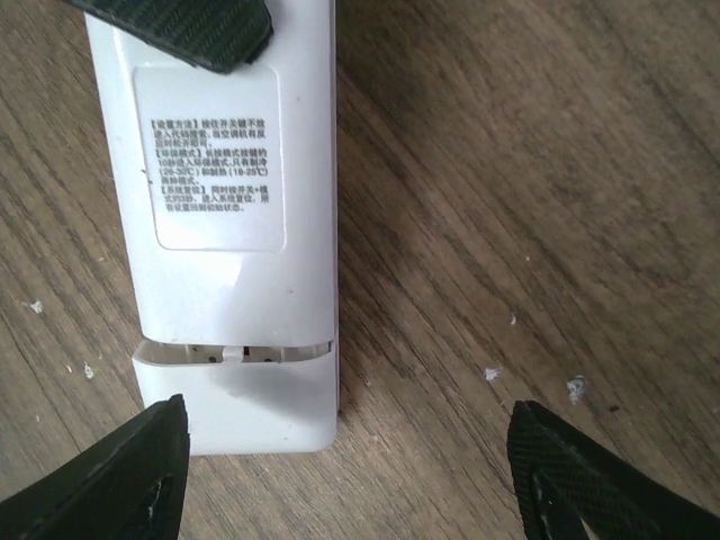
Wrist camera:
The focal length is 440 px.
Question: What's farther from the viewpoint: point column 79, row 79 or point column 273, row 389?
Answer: Point column 79, row 79.

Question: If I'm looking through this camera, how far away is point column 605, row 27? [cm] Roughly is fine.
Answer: 12 cm.

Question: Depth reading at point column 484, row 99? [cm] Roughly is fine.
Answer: 13 cm.

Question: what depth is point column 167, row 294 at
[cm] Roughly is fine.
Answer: 11 cm.

